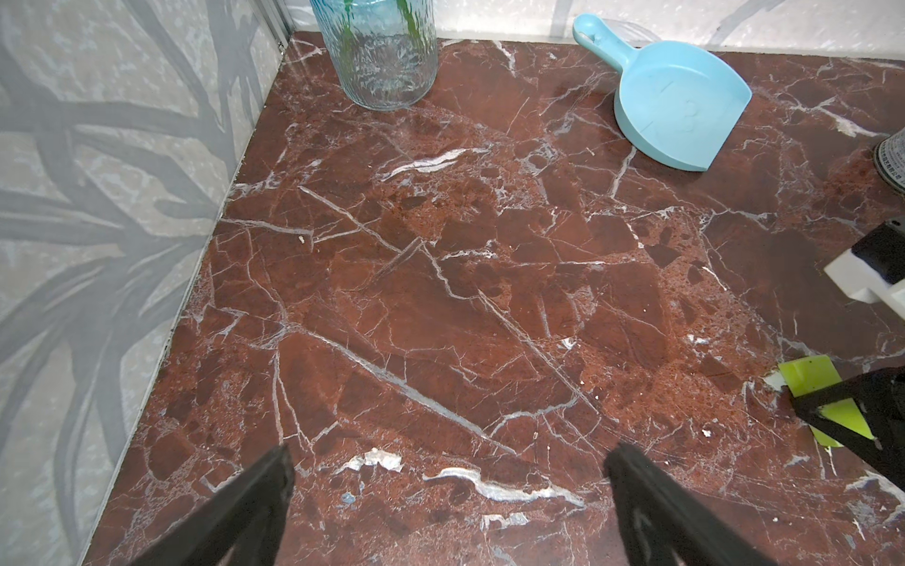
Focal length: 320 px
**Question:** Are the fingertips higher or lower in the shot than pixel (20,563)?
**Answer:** higher

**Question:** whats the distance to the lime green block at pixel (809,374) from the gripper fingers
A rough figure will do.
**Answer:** 330 millimeters

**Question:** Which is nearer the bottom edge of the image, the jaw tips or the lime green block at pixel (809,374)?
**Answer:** the jaw tips

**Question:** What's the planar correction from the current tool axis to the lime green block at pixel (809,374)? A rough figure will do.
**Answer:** 289 millimeters right, 89 millimeters down

